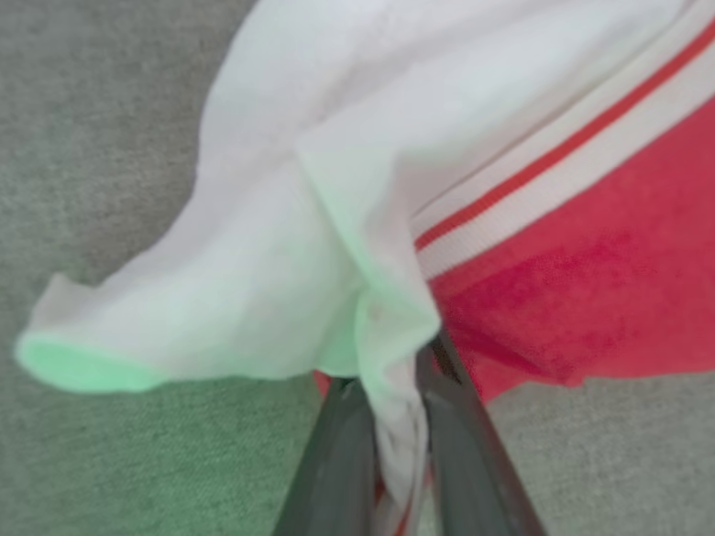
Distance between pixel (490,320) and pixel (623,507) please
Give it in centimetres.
7.3 cm
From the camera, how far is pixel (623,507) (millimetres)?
120 mm
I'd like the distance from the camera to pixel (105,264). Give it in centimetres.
9.9 cm
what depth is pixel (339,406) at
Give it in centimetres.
7.3 cm
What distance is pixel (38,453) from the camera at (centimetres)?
10.3 cm
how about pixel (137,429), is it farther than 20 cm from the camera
No
